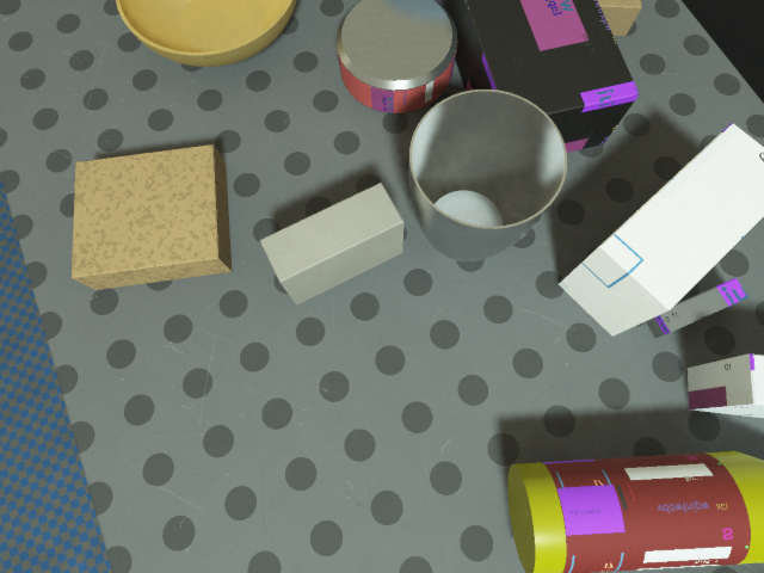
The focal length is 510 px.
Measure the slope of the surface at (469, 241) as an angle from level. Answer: 87 deg
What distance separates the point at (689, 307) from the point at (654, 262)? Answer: 2.7 inches
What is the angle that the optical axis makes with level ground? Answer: 74 deg
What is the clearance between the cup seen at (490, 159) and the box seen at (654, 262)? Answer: 1.3 inches
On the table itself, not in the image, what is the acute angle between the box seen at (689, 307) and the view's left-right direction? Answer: 23 deg
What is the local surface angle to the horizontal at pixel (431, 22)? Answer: 0 deg
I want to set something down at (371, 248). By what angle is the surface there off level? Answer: 90 deg
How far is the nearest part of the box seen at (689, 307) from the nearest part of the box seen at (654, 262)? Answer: 0.2 inches
